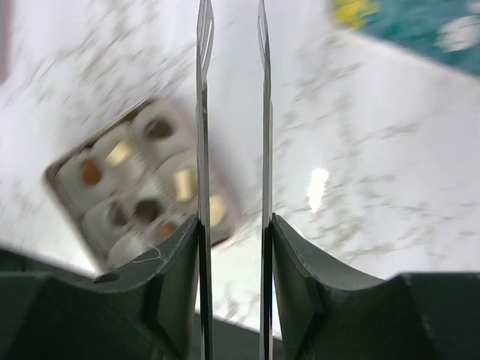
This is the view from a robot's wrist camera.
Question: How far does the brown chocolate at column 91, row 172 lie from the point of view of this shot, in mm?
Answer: 373 mm.

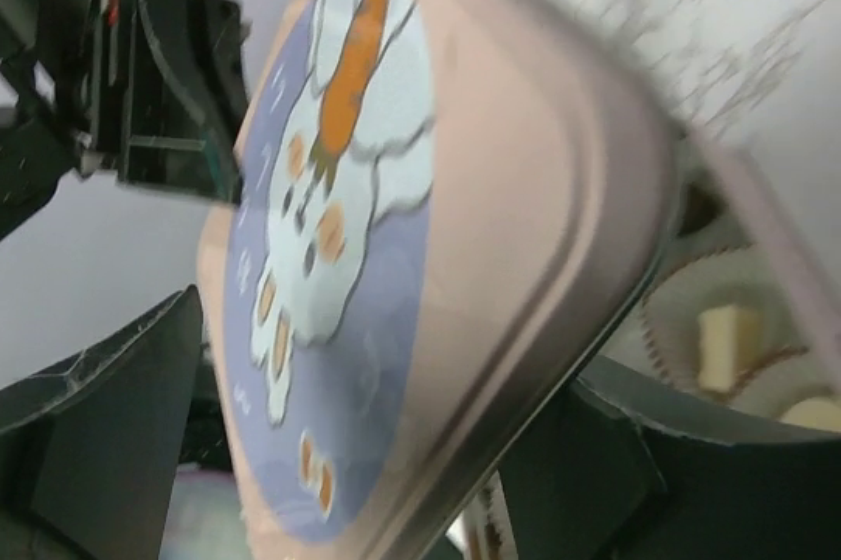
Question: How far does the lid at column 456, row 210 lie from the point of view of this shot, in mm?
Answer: 104 mm.

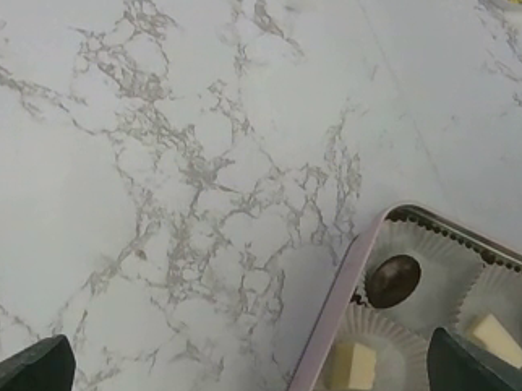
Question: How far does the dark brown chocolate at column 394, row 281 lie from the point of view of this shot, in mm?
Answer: 375 mm.

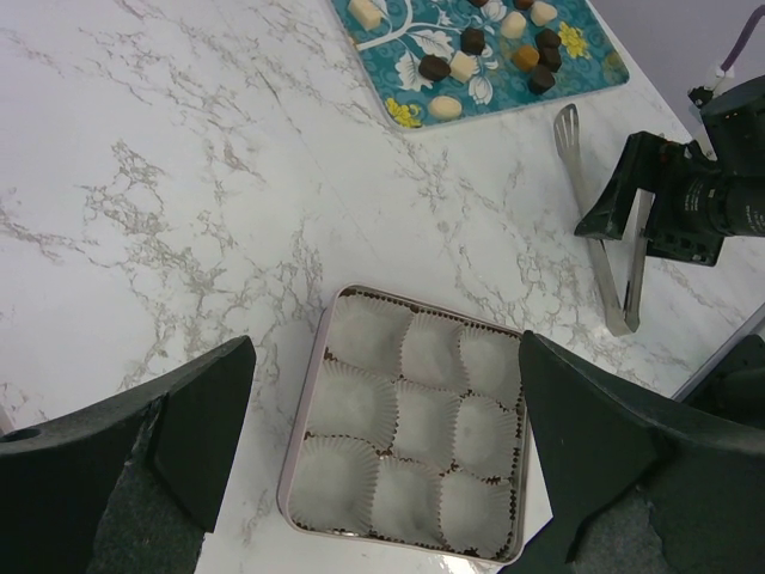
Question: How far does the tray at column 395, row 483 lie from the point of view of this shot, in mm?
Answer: 355 mm.

